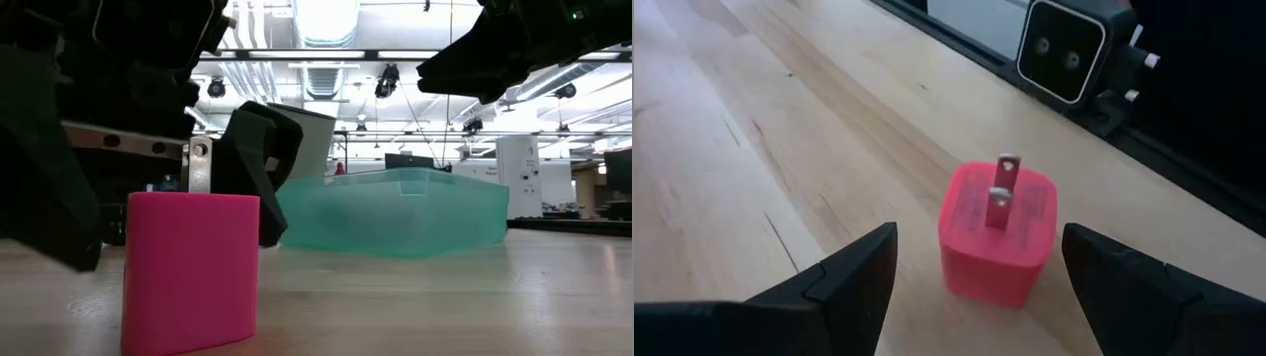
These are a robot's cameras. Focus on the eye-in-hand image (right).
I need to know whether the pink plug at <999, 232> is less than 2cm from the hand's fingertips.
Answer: Yes.
